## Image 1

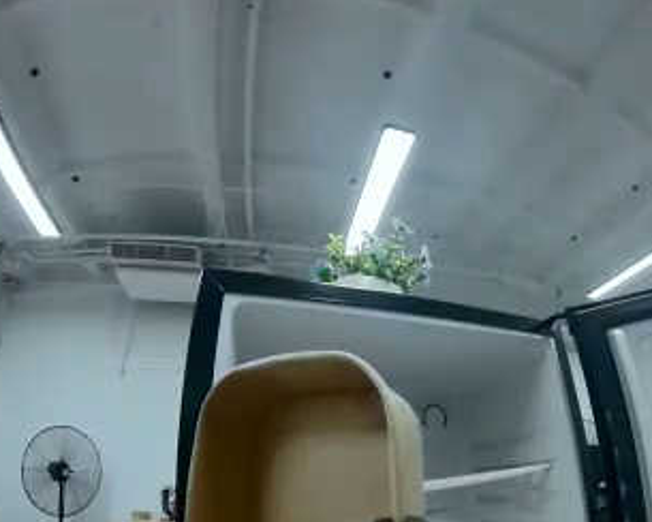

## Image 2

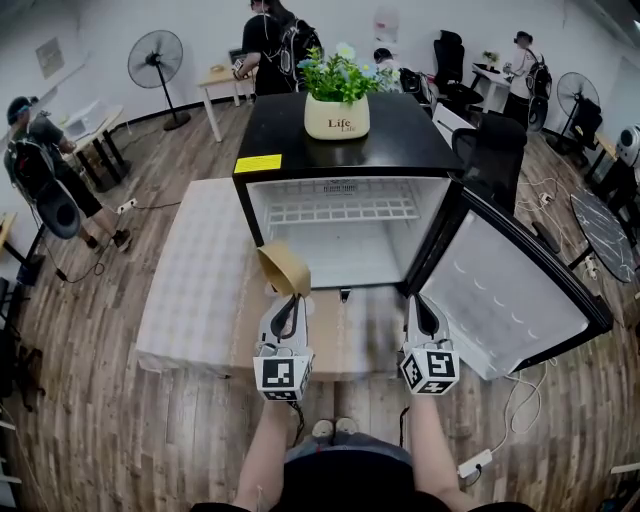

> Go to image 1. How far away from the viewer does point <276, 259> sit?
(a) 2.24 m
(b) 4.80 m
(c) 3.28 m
(c)
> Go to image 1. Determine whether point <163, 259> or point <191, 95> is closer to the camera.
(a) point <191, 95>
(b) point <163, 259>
(a)
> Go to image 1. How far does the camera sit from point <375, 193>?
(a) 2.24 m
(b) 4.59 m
(a)
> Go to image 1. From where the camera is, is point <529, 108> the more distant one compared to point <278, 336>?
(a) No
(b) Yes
(b)
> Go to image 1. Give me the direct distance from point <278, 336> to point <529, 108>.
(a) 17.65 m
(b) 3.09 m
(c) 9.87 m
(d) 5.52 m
(b)
